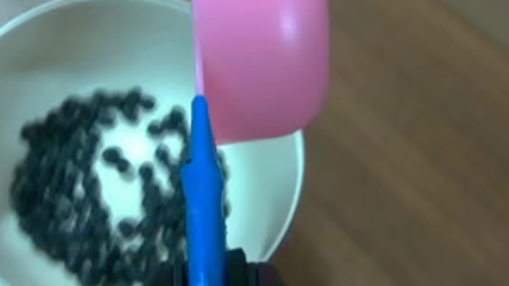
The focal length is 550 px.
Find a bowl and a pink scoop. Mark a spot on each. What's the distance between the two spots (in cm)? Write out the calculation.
Bowl: at (107, 38), depth ≈ 31.0 cm
Pink scoop: at (261, 22), depth ≈ 12.8 cm
Offset across the image ≈ 7.4 cm
Depth offset = 31.0 − 12.8 = 18.2 cm
Straight-line distance = √(offset across the image² + depth offset²) = √(7.4² + 18.2²) = 19.6 cm
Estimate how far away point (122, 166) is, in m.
0.303
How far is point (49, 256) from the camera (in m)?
0.275
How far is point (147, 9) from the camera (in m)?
0.299
